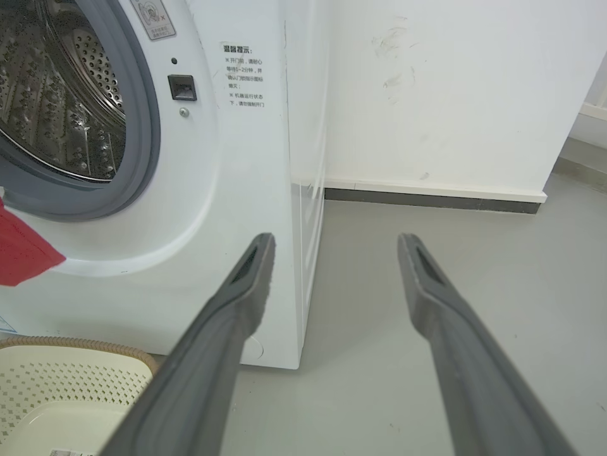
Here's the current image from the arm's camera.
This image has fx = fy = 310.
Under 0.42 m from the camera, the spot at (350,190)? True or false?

false

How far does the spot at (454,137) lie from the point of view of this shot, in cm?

83.6

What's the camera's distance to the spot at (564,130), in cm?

76.7

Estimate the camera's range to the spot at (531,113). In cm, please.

76.2

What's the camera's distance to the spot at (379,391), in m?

0.537

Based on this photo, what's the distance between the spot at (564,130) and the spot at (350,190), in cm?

61.6

